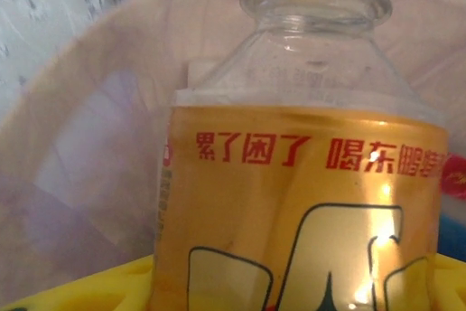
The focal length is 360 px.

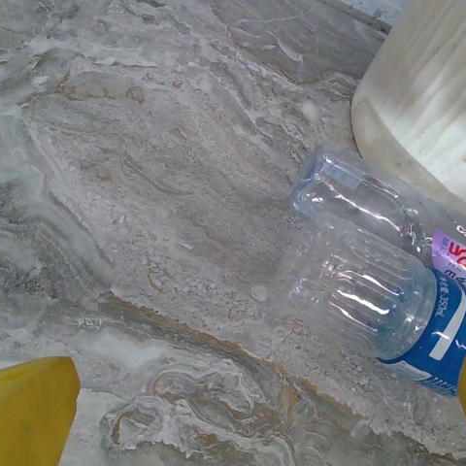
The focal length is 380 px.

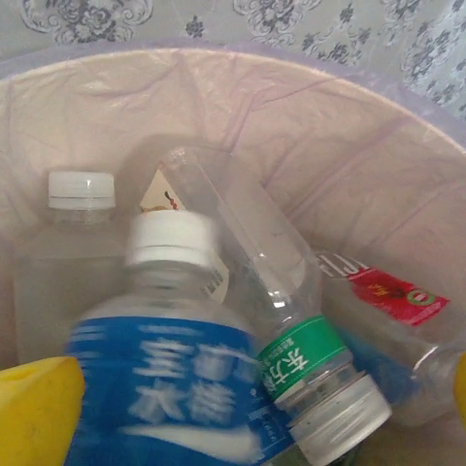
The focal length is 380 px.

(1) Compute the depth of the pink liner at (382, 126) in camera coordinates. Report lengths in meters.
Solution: 0.183
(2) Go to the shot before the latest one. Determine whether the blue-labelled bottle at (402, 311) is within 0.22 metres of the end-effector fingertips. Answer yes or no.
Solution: yes
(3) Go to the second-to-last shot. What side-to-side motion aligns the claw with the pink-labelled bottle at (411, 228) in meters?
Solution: 0.090 right
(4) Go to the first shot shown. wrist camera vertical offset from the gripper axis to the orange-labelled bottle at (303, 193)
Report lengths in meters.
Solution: 0.039 up
